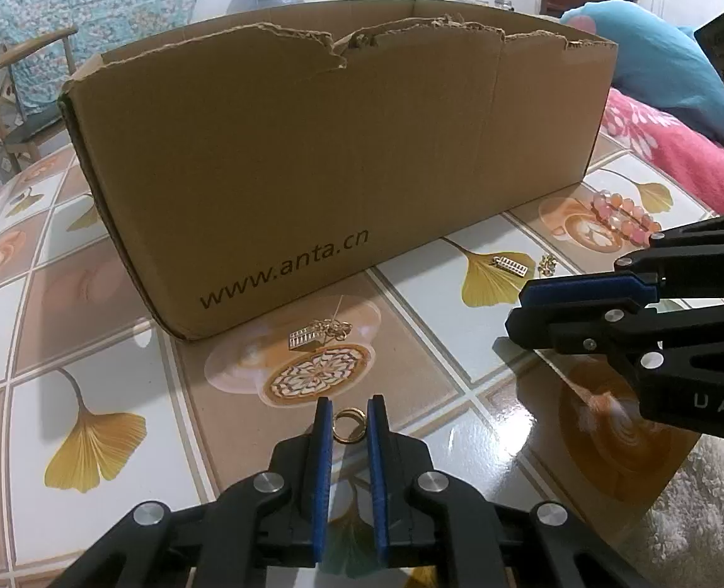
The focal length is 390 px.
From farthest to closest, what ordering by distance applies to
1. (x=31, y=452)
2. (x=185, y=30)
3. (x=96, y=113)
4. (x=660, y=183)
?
(x=660, y=183) > (x=185, y=30) > (x=31, y=452) > (x=96, y=113)

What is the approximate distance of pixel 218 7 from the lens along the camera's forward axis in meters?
1.351

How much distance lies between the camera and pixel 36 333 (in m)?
0.154

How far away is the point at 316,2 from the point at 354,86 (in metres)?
0.243

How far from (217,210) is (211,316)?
0.154 feet

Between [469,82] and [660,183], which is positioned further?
[660,183]

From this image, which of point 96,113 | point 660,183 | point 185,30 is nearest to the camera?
point 96,113

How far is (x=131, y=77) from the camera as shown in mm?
76

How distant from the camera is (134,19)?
1161 millimetres

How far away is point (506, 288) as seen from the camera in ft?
0.567

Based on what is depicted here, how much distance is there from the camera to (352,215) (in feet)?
0.506

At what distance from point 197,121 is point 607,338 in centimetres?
14.2

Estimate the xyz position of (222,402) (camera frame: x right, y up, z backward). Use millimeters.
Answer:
(-52, -40, -133)

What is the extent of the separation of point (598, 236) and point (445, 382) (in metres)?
0.152

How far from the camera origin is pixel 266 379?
141 mm

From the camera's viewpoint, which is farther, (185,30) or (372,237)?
(185,30)

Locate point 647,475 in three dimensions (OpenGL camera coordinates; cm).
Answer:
(10.8, -6.6, -10.4)

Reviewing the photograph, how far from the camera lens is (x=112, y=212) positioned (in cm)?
9.8

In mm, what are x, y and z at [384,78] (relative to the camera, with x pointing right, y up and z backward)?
(8, 74, -118)

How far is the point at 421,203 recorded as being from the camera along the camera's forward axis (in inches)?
6.79

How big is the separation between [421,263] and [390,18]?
27.9cm

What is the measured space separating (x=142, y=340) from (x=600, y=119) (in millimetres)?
312

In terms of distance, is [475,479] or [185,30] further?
[185,30]
